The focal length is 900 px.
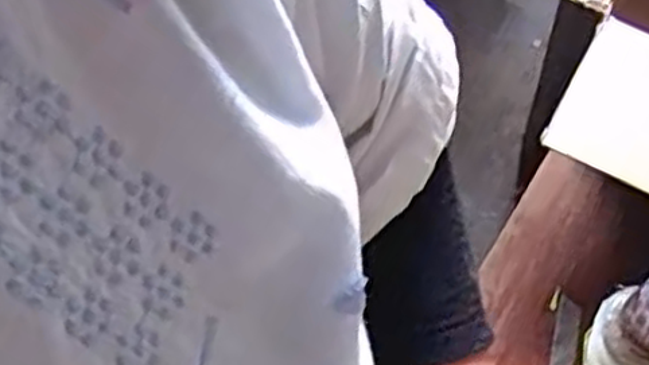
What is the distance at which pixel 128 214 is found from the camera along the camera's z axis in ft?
0.72

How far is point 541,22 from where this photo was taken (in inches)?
58.45

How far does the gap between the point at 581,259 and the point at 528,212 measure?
0.194 feet

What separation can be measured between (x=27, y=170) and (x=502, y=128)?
132.0cm

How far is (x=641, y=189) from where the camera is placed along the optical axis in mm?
567

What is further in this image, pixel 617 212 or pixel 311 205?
pixel 617 212

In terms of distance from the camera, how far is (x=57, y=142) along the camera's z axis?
0.675ft

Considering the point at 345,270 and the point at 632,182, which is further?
the point at 632,182

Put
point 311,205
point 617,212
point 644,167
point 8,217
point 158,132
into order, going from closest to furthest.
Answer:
point 8,217
point 158,132
point 311,205
point 644,167
point 617,212

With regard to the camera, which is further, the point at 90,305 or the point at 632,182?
the point at 632,182

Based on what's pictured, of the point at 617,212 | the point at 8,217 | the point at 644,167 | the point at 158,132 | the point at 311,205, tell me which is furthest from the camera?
the point at 617,212

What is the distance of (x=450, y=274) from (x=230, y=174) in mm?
206

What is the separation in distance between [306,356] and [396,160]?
0.15 m

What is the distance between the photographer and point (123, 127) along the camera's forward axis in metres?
0.21

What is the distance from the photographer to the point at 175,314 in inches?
9.03

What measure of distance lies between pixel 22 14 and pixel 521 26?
54.51 inches

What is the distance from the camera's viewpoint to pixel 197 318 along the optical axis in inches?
9.16

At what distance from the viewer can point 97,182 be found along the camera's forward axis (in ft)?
0.70

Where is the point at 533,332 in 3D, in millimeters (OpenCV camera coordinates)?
(165, 118, 696)

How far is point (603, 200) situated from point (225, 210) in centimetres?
52.1

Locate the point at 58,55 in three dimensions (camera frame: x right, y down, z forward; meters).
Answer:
(-0.056, -0.026, 0.203)

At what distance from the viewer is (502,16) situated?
1.51m

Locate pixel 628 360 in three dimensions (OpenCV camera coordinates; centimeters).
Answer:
(21.4, 12.5, 61.2)
